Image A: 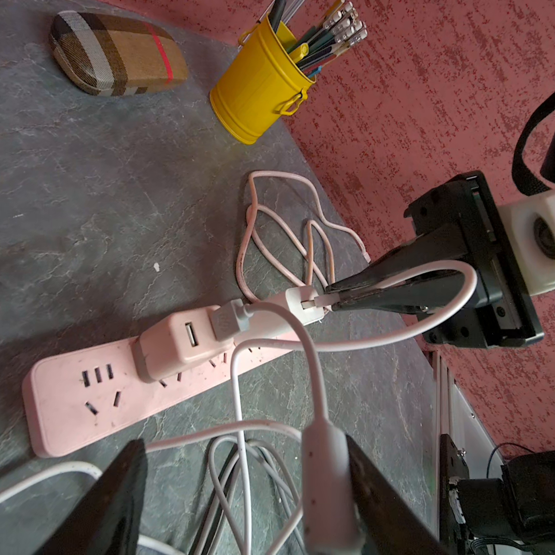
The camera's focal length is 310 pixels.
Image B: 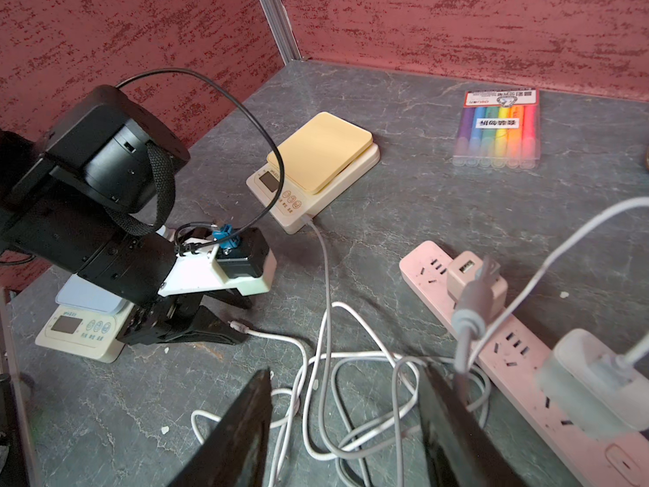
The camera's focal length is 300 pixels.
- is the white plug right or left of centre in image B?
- right
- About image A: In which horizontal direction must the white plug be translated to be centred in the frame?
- right
